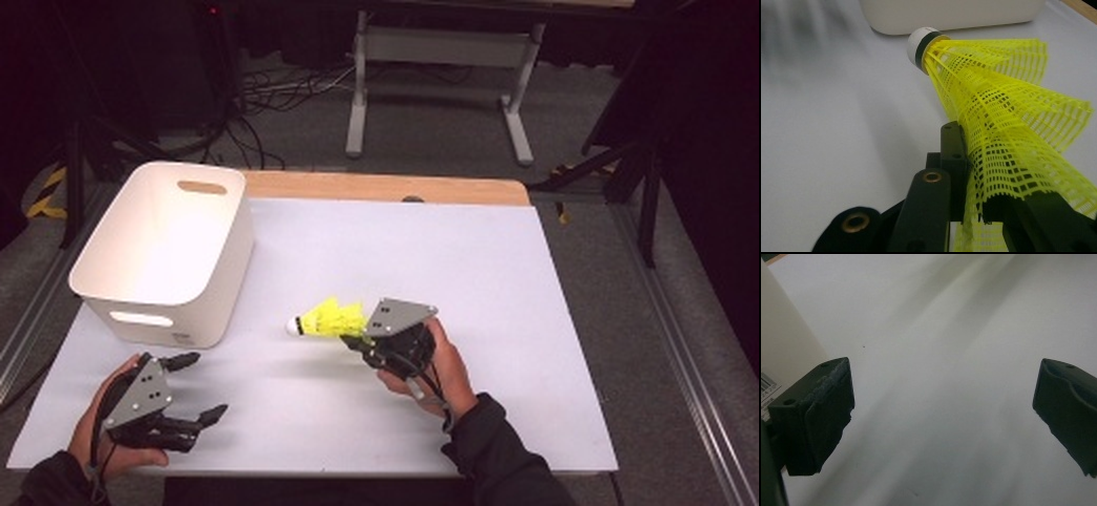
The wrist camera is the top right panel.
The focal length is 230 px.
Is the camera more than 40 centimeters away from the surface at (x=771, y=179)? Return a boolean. false
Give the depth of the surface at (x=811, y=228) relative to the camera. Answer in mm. 146 millimeters
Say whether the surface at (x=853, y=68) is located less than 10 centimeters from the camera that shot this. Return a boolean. false
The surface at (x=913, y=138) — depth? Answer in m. 0.190 meters
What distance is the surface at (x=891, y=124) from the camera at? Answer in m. 0.197 meters
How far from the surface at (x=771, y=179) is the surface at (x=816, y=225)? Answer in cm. 4.8 centimeters
